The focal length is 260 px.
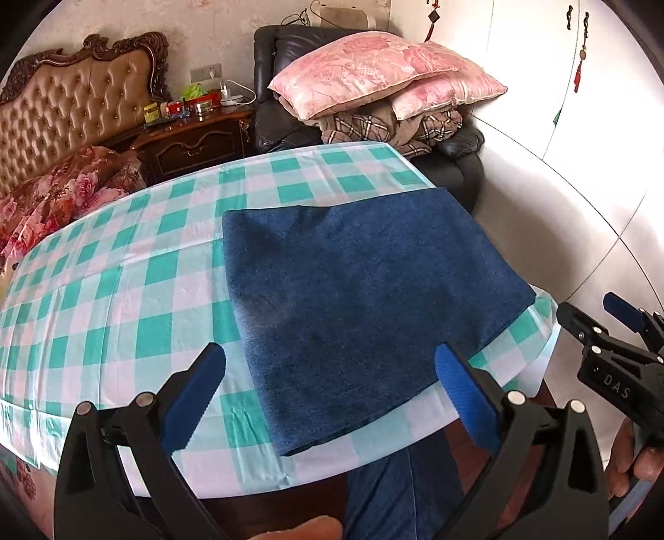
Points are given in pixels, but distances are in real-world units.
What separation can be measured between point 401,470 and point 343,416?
0.14 meters

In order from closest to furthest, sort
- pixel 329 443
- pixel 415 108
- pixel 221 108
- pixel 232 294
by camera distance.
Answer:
pixel 329 443
pixel 232 294
pixel 415 108
pixel 221 108

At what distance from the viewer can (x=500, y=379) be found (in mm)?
233

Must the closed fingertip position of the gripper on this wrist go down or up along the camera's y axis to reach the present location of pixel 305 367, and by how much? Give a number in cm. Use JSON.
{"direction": "down", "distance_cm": 4.7}

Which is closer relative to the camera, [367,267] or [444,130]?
[367,267]

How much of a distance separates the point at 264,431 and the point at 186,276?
0.750ft

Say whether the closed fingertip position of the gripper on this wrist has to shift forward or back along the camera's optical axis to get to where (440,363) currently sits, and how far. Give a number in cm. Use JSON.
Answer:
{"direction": "back", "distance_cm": 2.6}

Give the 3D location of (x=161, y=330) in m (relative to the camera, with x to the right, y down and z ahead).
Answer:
(-0.211, 0.070, 0.262)

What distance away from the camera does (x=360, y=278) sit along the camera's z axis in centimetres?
28.5

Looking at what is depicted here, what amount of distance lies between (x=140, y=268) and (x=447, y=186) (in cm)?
97.9

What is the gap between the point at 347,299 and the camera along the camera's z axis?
0.876ft

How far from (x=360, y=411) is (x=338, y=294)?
12.6 cm

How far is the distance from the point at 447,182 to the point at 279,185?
70.9 centimetres

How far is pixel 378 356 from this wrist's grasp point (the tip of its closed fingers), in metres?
0.11

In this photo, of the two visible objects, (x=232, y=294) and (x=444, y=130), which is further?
(x=444, y=130)

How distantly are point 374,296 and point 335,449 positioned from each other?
16.0 centimetres

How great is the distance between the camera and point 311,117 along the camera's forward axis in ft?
2.14

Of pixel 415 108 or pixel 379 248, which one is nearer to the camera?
pixel 379 248

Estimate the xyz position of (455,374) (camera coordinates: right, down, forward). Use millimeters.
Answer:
(50, 41, 89)

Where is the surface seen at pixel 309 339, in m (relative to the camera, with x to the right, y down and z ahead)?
(-0.021, 0.061, 0.233)

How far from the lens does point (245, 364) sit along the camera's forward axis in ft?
0.80

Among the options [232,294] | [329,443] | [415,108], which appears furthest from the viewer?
[415,108]

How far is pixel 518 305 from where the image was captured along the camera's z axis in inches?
9.43

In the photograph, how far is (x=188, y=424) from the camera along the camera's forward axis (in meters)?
0.07

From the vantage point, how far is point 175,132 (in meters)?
0.84

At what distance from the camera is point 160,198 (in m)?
0.44

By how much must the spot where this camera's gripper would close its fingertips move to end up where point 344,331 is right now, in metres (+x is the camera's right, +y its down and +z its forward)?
(0.012, 0.021, 0.111)
